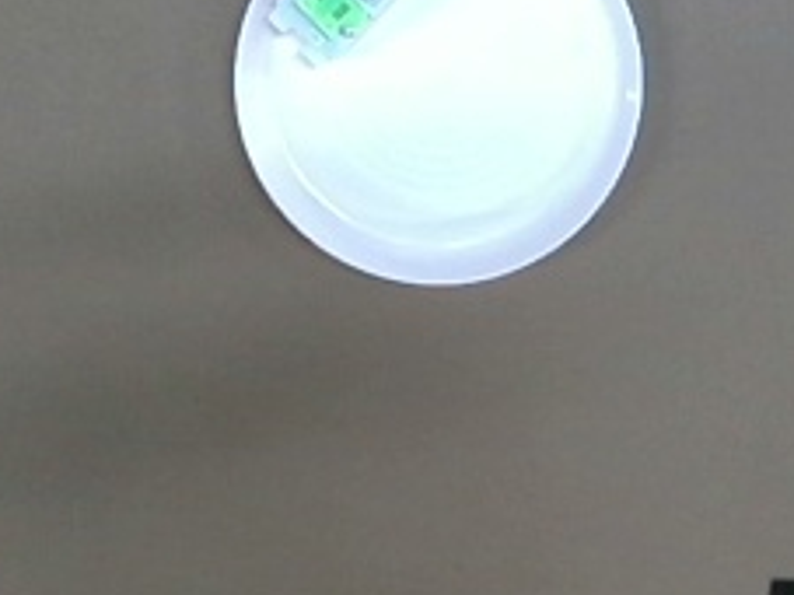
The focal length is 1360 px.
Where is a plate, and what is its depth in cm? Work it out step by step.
Position in the image: (438, 155)
Edge pixels: (236, 82), (641, 82)
Size in pixels = 641 − 236 = 405 px
Physical size ≈ 18.4 cm
Distance = focal length × physical size ÷ size in pixels = 1360 × 18.4 ÷ 405 = 61.8 cm
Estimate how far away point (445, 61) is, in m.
0.627
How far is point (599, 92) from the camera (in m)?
0.625
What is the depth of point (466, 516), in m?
0.650
